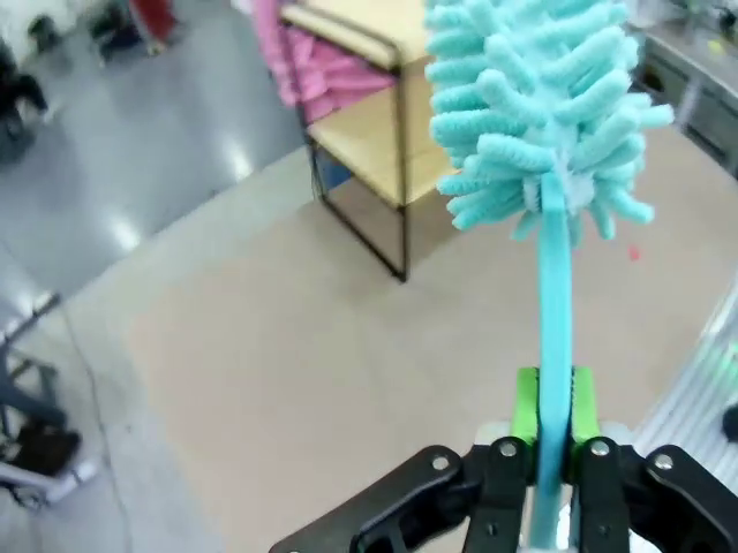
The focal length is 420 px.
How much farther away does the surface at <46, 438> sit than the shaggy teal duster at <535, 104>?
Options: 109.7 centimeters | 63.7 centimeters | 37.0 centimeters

109.7 centimeters

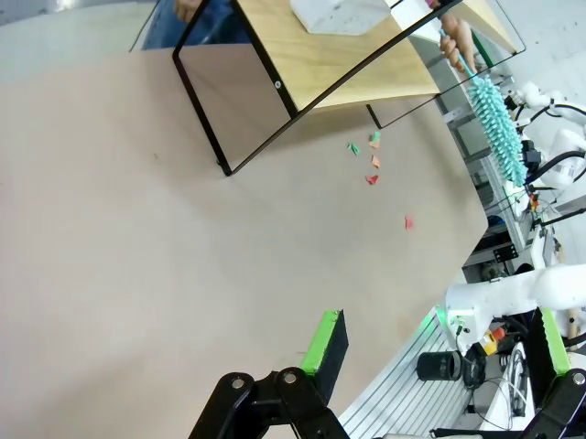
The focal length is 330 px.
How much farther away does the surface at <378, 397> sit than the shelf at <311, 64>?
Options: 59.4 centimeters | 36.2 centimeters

36.2 centimeters

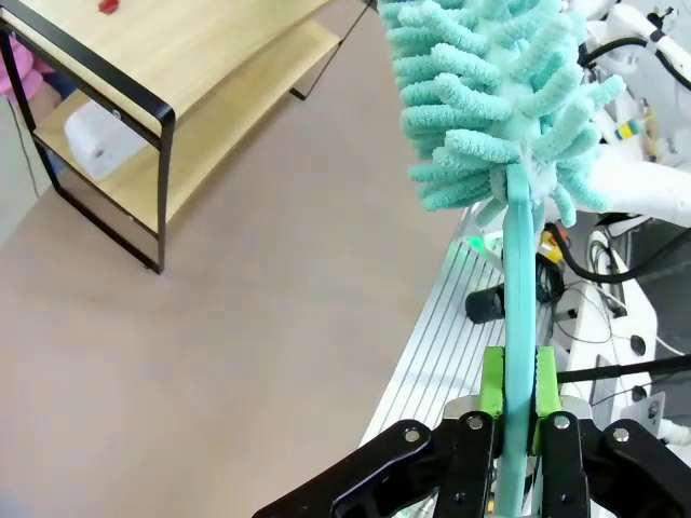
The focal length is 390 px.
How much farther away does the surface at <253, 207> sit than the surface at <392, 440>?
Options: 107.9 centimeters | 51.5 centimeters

51.5 centimeters

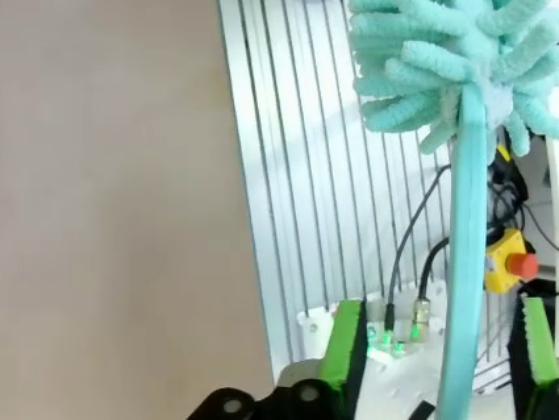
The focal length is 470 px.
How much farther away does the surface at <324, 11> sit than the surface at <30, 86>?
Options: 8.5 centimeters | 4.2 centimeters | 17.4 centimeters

17.4 centimeters

